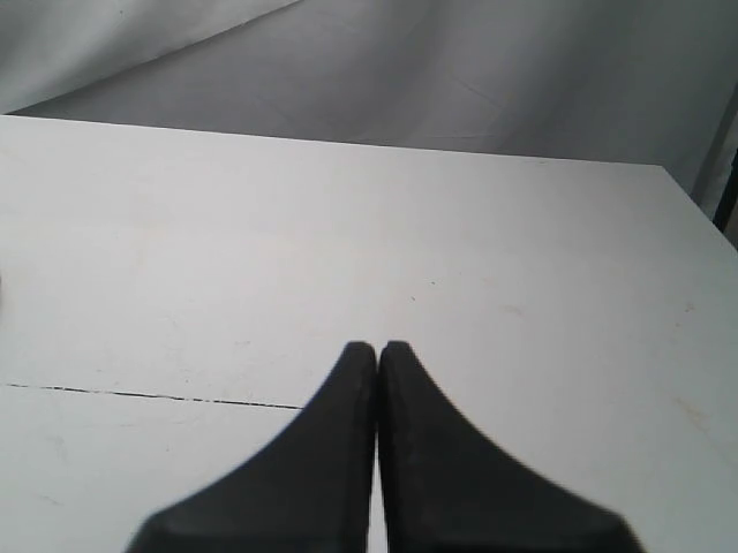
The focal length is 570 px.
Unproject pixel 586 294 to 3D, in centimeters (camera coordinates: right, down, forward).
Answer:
(17.3, 3.2, 45.4)

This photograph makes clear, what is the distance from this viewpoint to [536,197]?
23.25 inches

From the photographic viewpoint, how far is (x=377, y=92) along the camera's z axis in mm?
934

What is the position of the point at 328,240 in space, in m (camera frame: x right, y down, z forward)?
(-0.035, -0.012, 0.496)

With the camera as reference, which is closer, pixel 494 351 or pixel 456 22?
pixel 494 351

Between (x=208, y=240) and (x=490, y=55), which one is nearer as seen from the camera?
(x=208, y=240)

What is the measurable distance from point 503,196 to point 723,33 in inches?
21.26

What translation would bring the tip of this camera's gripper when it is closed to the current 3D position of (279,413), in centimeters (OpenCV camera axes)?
(-5.3, 6.0, 21.4)

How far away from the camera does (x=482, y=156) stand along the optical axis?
67.3 cm

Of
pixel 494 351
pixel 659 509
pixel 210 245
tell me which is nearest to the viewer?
pixel 659 509

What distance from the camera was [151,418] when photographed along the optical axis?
324mm

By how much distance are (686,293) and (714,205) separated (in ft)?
2.204

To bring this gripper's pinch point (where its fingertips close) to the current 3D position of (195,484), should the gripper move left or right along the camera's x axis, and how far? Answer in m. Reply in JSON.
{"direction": "left", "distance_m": 0.089}

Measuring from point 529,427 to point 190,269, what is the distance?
274mm

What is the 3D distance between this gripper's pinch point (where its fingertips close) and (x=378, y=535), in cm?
18.7

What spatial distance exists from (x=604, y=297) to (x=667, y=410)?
4.51 inches

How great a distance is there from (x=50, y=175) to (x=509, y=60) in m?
0.668

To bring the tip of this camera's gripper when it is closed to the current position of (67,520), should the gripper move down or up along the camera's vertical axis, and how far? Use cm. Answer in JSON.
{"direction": "down", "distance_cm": 9.3}

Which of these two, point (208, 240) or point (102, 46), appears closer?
point (208, 240)

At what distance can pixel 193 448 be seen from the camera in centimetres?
30.9

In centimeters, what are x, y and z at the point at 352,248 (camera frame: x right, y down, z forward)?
(-1.3, -0.5, 48.8)

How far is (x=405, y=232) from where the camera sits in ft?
1.693

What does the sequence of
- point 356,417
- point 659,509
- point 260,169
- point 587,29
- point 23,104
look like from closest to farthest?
point 356,417, point 659,509, point 260,169, point 587,29, point 23,104

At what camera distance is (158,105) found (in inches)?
37.45

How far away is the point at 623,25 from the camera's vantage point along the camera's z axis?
2.807 ft

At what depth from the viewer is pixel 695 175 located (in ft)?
3.217

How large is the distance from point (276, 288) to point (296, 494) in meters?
0.378
